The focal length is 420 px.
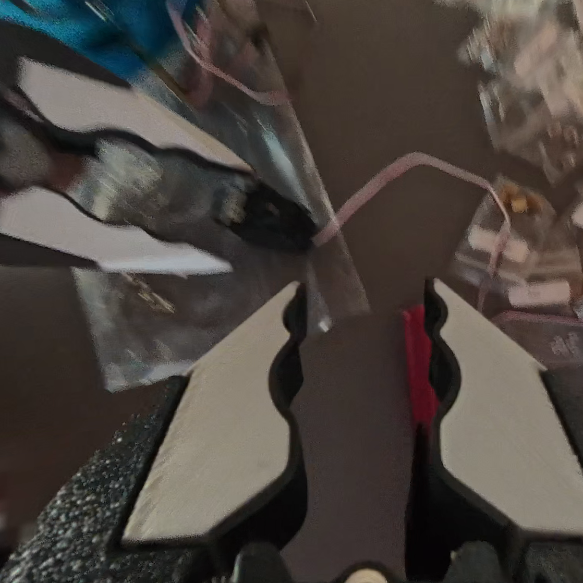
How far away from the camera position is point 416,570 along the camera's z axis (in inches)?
7.86

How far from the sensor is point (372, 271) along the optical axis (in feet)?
0.798

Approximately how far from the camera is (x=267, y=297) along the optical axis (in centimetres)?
26.4

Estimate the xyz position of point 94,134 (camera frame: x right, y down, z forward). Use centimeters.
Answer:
(-8.6, -7.0, 22.3)

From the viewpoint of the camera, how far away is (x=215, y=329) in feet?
0.893

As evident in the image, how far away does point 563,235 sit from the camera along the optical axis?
0.206 metres

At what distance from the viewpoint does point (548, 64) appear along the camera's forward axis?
22.6 centimetres

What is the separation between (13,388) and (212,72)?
24.6 cm

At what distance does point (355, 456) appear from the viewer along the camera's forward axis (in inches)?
8.85

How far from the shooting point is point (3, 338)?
0.330 m

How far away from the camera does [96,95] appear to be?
0.220 m

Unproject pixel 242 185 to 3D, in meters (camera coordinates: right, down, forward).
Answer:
(-0.022, -0.054, 0.239)

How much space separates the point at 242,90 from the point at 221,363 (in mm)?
247

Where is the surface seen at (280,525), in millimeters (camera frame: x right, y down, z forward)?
(-1, 41, 71)
